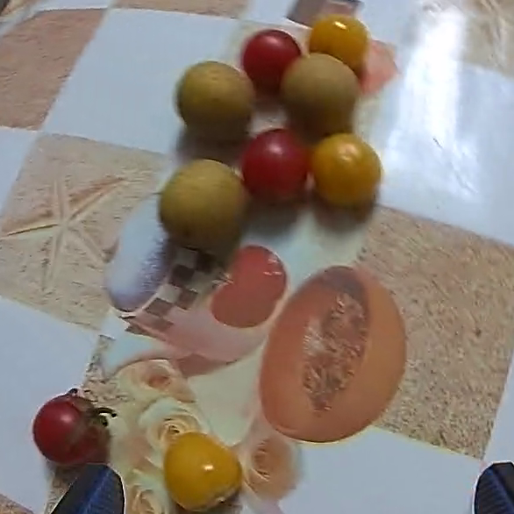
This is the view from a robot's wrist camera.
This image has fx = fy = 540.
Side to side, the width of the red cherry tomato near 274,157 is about 20mm.
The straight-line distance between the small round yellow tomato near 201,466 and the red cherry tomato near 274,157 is 91mm.
